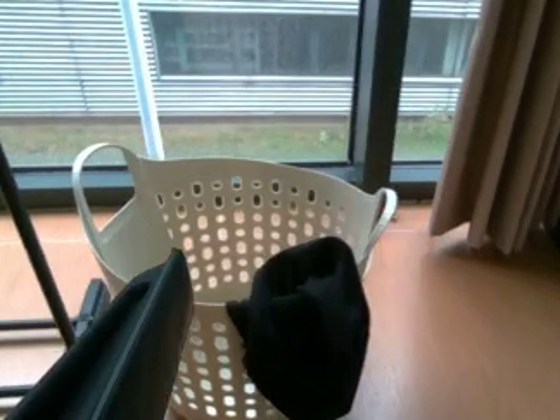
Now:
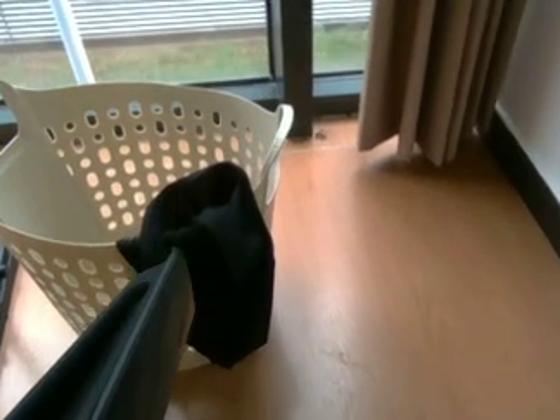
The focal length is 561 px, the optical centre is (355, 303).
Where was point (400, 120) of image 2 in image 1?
[473, 208]
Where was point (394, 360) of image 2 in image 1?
out of view
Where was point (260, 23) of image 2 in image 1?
[343, 114]
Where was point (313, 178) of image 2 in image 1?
[384, 259]
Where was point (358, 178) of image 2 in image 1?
[427, 262]
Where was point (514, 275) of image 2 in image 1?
out of view
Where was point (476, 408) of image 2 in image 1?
out of view
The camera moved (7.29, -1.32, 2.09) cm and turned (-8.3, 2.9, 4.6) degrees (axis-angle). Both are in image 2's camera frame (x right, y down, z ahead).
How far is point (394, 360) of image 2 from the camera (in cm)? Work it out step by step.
In image 1: out of view, so can't triangulate
Depth by eye ≈ 85.0 cm
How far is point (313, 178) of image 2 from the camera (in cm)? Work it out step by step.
In image 1: (384, 259)
Lens distortion: small
With the camera's turn undone = (384, 259) rotated by (8.3, -2.9, -4.6) degrees = (349, 175)
Disparity in x = 349 − 313 = 36 px
Pixels from centre = 349 − 355 = -6 px
Depth = (focal length × move right − pixels from centre × move ahead) ÷ disparity = (561 × 7.29 − (-6) × 2.09) ÷ 36 = (4089.69 − (-12.54)) ÷ 36 = 4102.23 ÷ 36 = 114.0 cm
